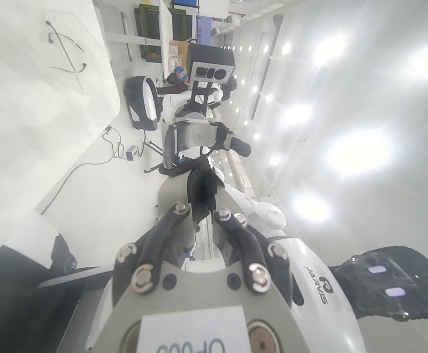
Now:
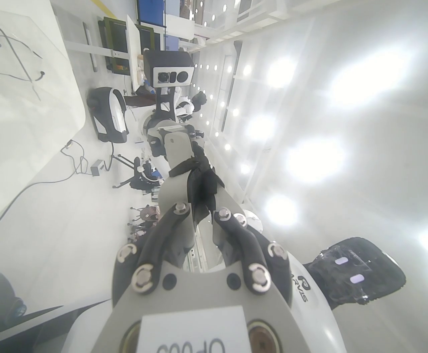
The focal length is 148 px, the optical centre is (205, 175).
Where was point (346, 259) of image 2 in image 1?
[384, 269]
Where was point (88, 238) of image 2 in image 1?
[123, 214]
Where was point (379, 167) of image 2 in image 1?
out of view
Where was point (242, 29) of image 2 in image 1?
[283, 0]
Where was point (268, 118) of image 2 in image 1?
[306, 104]
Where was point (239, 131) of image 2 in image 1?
[270, 120]
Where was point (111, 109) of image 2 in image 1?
[144, 97]
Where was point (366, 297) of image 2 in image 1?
[406, 314]
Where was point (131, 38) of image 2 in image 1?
[163, 24]
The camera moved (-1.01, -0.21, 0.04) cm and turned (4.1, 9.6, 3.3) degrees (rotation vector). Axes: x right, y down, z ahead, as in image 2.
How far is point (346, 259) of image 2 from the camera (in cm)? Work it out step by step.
Match in image 1: (384, 269)
Lens distortion: small
Without the rotation = (384, 269) rotated by (-4.1, -9.6, -3.3) degrees = (343, 259)
Parallax in x = 343 - 346 = -3 px, too small to triangulate
Depth by eye ≈ 47.0 cm
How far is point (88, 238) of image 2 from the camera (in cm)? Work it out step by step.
Match in image 1: (123, 214)
Lens distortion: small
Without the rotation = (123, 214) rotated by (-4.1, -9.6, -3.3) degrees = (87, 237)
Parallax in x = 87 - 88 = -1 px, too small to triangulate
Depth by eye ≈ 177.8 cm
